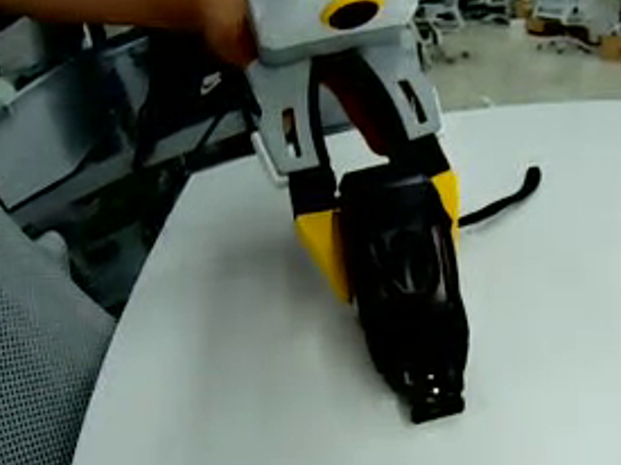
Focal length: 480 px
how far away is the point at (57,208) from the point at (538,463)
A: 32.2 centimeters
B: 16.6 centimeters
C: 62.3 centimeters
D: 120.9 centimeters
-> D
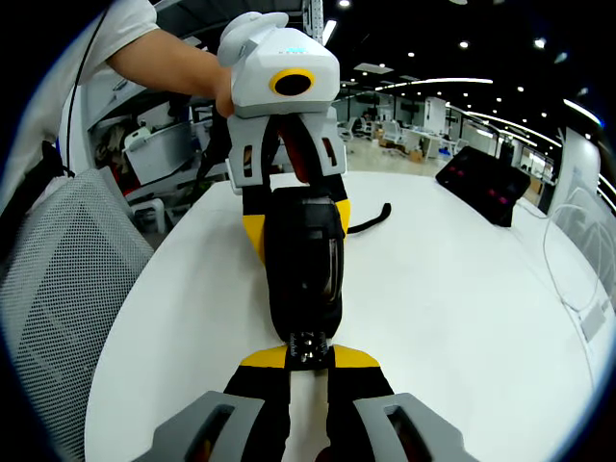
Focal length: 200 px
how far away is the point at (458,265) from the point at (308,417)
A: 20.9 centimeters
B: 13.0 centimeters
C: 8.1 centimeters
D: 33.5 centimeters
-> A
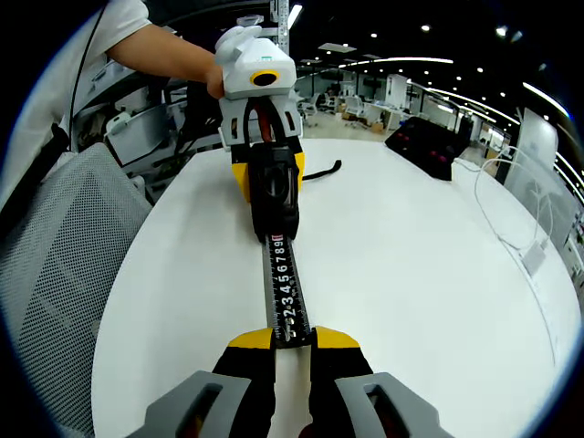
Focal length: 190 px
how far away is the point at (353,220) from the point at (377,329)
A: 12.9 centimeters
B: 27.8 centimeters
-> A
